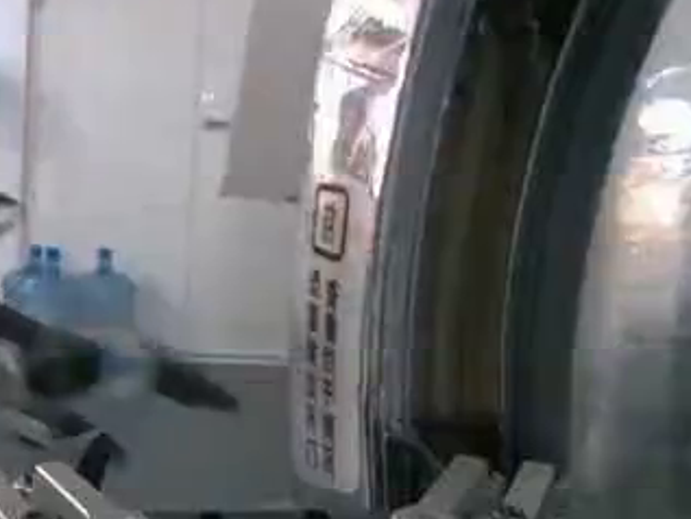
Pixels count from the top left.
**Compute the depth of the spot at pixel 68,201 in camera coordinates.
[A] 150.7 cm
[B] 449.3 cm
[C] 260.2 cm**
C

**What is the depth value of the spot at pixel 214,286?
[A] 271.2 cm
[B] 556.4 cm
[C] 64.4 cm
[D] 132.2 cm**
A

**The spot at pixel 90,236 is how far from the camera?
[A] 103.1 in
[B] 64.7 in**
A

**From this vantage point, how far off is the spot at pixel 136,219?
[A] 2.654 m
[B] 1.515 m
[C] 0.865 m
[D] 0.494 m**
A

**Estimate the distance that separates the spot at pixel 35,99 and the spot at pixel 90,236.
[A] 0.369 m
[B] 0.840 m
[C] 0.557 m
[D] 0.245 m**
C

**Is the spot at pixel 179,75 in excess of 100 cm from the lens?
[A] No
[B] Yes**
B

